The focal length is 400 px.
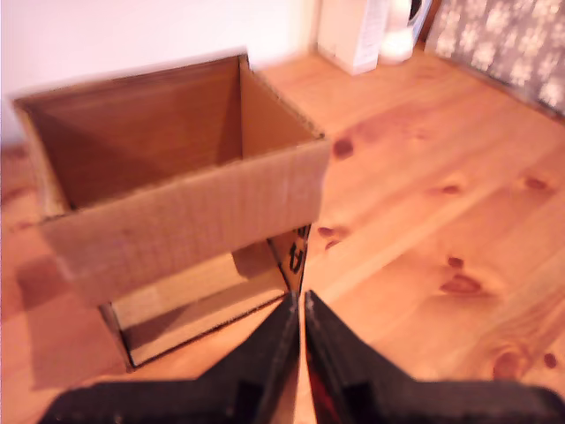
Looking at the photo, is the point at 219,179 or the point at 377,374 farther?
the point at 219,179

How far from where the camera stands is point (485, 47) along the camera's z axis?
636 mm

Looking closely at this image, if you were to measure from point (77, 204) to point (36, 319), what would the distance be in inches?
4.27

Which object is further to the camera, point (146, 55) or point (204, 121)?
point (146, 55)

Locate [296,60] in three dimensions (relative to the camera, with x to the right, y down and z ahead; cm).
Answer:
(1.8, -25.4, 65.3)

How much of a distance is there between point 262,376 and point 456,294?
0.332m

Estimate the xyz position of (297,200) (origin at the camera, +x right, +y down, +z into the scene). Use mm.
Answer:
(8, -9, 248)

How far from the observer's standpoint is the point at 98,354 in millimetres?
309

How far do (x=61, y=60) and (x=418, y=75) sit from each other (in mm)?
507

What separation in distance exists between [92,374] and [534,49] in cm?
68.3

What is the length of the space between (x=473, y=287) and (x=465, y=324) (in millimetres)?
43

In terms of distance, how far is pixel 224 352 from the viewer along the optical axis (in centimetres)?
31.5

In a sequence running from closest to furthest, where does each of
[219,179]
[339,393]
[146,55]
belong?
1. [339,393]
2. [219,179]
3. [146,55]

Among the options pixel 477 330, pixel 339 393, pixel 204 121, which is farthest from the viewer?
pixel 477 330

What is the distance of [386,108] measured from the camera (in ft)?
1.876

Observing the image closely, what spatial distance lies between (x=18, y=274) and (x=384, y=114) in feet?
1.544

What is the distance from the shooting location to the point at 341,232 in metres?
0.407

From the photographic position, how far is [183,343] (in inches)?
12.37

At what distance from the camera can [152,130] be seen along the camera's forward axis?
0.287 metres

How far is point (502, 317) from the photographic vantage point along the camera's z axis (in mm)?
351

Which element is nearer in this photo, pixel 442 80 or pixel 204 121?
pixel 204 121

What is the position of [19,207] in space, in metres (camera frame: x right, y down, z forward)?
(-0.269, -0.008, 0.406)

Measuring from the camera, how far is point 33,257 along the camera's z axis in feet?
1.199
